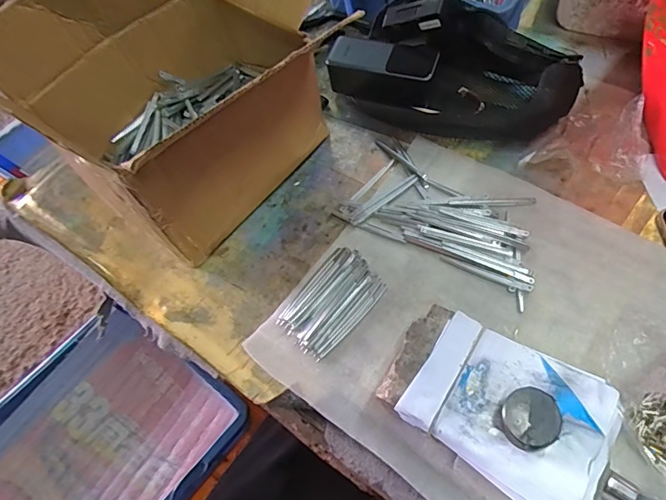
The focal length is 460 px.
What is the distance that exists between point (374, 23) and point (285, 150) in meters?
0.244

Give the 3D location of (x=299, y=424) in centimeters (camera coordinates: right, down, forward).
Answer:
(-2.7, 14.9, 41.4)

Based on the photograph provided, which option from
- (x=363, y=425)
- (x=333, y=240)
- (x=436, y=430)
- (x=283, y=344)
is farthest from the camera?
(x=333, y=240)

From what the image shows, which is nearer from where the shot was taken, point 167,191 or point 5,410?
point 167,191

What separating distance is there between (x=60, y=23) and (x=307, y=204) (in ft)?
0.870

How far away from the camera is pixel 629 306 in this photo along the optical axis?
38.8 cm

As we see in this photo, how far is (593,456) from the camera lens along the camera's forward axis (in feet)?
1.004

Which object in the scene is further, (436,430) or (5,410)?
(5,410)

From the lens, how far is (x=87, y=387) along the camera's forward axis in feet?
2.355

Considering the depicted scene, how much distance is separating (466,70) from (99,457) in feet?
2.310

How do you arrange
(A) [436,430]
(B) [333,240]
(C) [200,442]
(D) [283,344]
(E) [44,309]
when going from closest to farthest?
1. (A) [436,430]
2. (D) [283,344]
3. (B) [333,240]
4. (C) [200,442]
5. (E) [44,309]

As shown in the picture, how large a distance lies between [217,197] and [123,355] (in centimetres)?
40.8

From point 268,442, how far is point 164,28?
422 millimetres

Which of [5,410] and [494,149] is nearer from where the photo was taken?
[494,149]

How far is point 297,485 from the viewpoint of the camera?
0.453 metres

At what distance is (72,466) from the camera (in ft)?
2.209

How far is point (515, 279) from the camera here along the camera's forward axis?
0.415 m

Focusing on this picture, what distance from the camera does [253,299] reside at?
0.458 m

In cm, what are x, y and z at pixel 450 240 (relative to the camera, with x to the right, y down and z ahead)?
(11.6, -1.0, 44.3)

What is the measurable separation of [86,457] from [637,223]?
73.8cm

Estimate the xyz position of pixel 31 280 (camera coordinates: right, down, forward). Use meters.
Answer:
(-0.679, 0.063, 1.128)

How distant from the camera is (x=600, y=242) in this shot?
0.422 meters

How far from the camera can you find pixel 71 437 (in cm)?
69.0
